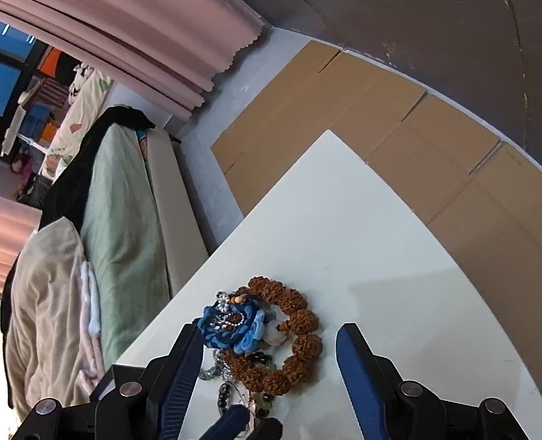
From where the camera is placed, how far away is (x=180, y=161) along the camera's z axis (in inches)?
56.92

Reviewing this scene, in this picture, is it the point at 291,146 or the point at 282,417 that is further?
the point at 291,146

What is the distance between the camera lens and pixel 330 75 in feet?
3.202

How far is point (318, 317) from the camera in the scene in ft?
0.656

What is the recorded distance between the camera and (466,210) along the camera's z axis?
0.537m

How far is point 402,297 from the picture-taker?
164mm

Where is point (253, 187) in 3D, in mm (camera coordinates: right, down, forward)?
(-61, -110, 1031)

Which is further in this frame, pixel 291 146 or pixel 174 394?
pixel 291 146

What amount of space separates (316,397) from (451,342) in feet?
0.320

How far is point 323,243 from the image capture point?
219mm

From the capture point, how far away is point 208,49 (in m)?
1.346

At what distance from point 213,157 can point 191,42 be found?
63.5cm

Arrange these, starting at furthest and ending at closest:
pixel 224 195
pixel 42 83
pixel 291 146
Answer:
pixel 42 83 → pixel 224 195 → pixel 291 146

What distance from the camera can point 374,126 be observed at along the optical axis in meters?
0.776

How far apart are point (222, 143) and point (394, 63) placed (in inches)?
30.84

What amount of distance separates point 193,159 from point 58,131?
86.9 centimetres

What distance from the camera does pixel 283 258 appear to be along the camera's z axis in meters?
0.240

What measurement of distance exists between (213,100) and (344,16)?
38.17 inches

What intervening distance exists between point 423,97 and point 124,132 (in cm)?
109.2

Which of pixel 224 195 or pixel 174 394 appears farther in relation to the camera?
pixel 224 195

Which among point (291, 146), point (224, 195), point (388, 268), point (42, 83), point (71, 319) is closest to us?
point (388, 268)

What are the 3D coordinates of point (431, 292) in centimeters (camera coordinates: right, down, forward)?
(9.3, 3.9, 15.2)

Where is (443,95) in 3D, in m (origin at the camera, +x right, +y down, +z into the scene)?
(0.451, -0.343, 0.655)
